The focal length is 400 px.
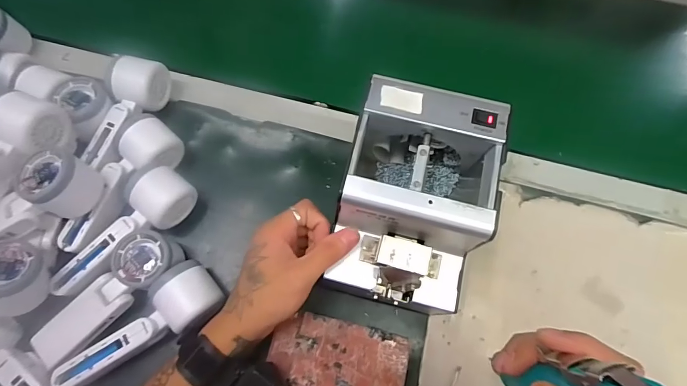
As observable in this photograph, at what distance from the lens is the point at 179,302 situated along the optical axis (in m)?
0.37

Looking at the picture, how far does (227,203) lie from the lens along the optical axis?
46.4 cm

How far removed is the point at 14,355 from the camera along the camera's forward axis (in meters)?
0.36

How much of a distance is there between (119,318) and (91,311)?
1.13 inches

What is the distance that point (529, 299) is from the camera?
17.46 inches

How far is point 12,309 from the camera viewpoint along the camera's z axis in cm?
35.8

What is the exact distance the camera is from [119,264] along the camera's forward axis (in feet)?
1.25

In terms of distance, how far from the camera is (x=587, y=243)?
1.524 feet

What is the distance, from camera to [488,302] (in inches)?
17.19

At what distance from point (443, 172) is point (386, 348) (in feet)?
0.60

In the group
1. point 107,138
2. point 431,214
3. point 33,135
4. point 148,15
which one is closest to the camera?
point 431,214

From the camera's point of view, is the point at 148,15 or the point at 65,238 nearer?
the point at 65,238

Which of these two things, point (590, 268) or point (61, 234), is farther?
point (590, 268)

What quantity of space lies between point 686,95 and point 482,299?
4.128ft

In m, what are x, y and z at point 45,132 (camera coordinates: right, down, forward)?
(-0.303, -0.062, 0.389)

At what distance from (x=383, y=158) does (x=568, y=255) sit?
0.772 feet

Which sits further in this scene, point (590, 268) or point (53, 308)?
point (590, 268)

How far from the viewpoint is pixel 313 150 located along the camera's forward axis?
0.49 meters

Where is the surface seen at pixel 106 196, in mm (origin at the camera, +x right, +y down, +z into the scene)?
(-252, 4, 410)

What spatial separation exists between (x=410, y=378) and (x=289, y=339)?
13.4 cm

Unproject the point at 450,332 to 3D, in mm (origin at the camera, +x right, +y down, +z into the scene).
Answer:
(113, 149, 427)

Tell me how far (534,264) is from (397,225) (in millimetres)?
187

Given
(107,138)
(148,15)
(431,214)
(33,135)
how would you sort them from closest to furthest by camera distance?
1. (431,214)
2. (33,135)
3. (107,138)
4. (148,15)
